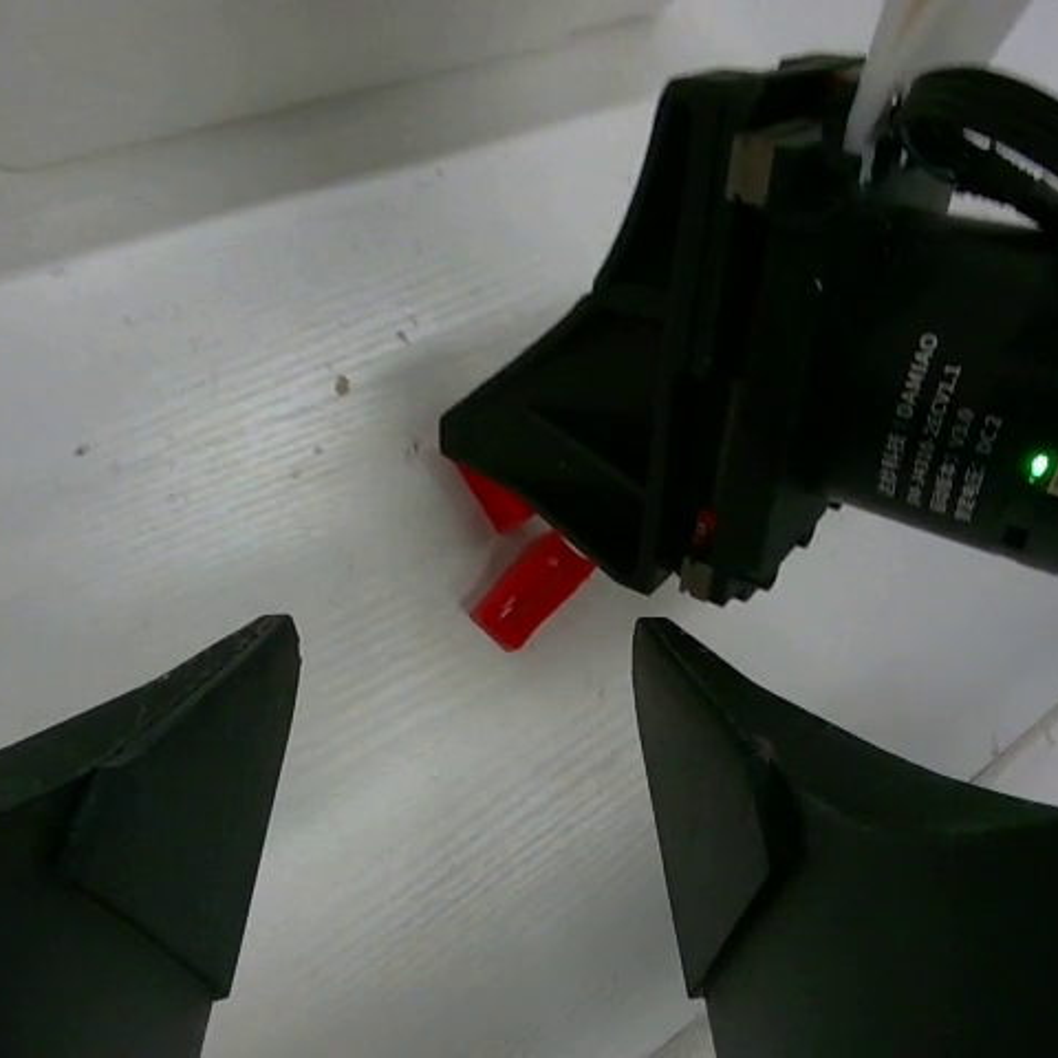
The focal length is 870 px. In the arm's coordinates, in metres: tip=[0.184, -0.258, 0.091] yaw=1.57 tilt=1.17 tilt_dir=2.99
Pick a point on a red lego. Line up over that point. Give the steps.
Red lego: at (527, 591)
Going straight down, the gripper lands at: (376, 681)
Gap right in the picture ≈ 0.040 m
Gap up in the picture ≈ 0.025 m
Picture right, in the arm's axes = (cos(yaw), sin(yaw)) = (cos(1.57), sin(1.57)) = (0.001, 1.000)
Picture up, in the arm's axes = (-sin(yaw), cos(yaw)) = (-1.000, 0.001)
Move = gap right × picture right + gap up × picture up = 0.040 × (0.001, 1.000) + 0.025 × (-1.000, 0.001) = (-0.025, 0.040) m
Goal = tip + move = (0.184, -0.258) + (-0.025, 0.040) = (0.159, -0.218) m
Length of the move = √((-0.025)² + 0.040²) = 0.047 m
Lined up already (within 0.02 m)? 0.047 ≥ 0.02, so no
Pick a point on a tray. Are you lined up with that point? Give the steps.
Tray: at (243, 76)
Going straight down, the gripper lands at: (376, 681)
Gap right in the picture ≈ -0.047 m
Gap up in the picture ≈ 0.154 m
Picture right, in the arm's axes = (cos(yaw), sin(yaw)) = (cos(1.57), sin(1.57)) = (0.001, 1.000)
Picture up, in the arm's axes = (-sin(yaw), cos(yaw)) = (-1.000, 0.001)
Move = gap right × picture right + gap up × picture up = -0.047 × (0.001, 1.000) + 0.154 × (-1.000, 0.001) = (-0.154, -0.047) m
Goal = tip + move = (0.184, -0.258) + (-0.154, -0.047) = (0.030, -0.305) m
Length of the move = √((-0.154)² + (-0.047)²) = 0.161 m
Lined up (within 0.02 m)? 0.161 ≥ 0.02, so no
